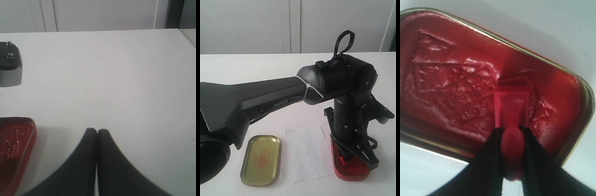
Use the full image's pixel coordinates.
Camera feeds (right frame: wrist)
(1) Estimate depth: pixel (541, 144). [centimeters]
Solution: 15.2 cm
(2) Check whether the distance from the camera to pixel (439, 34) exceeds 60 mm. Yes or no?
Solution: yes
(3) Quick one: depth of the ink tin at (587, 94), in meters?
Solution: 0.139 m
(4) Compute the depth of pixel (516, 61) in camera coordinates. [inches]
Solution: 5.2 in
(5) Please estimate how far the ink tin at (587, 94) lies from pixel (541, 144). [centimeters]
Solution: 5.0 cm
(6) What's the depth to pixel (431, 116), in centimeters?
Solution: 14.0 cm
